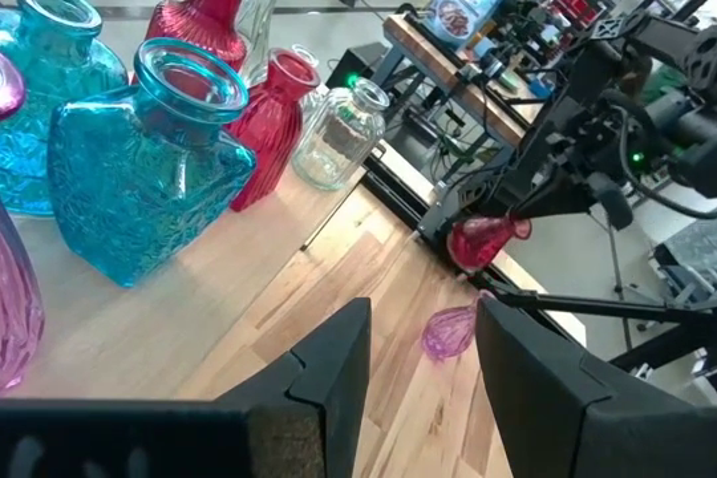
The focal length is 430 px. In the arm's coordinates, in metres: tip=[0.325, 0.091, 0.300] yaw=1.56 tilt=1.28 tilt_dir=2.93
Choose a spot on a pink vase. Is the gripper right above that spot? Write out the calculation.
Pink vase: pixel (3, 303)
Spot straight below the gripper: below the image
Offset right in the image: about -0.105 m
Offset up in the image: about 0.028 m
Image right, in the arm's axes = (cos(yaw), sin(yaw)) = (cos(1.56), sin(1.56)) = (0.011, 1.000)
Image up, in the arm's axes = (-sin(yaw), cos(yaw)) = (-1.000, 0.011)
Move = offset right * image right + offset up * image up = -0.105 * (0.011, 1.000) + 0.028 * (-1.000, 0.011) = (-0.029, -0.105) m
Target = tip + move = (0.325, 0.091) + (-0.029, -0.105) = (0.296, -0.014) m
Distance to move = sqrt((-0.029)^2 + (-0.105)^2) = 0.109 m
Lined up (within 0.02 m)? 0.109 >= 0.02, so no
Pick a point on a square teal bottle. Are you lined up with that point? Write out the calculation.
Square teal bottle: pixel (150, 170)
Spot straight below the gripper: below the image
Offset right in the image: about -0.089 m
Offset up in the image: about 0.093 m
Image right, in the arm's axes = (cos(yaw), sin(yaw)) = (cos(1.56), sin(1.56)) = (0.011, 1.000)
Image up, in the arm's axes = (-sin(yaw), cos(yaw)) = (-1.000, 0.011)
Move = offset right * image right + offset up * image up = -0.089 * (0.011, 1.000) + 0.093 * (-1.000, 0.011) = (-0.094, -0.088) m
Target = tip + move = (0.325, 0.091) + (-0.094, -0.088) = (0.231, 0.003) m
Distance to move = sqrt((-0.094)^2 + (-0.088)^2) = 0.129 m
Lined up (within 0.02 m)? 0.129 >= 0.02, so no
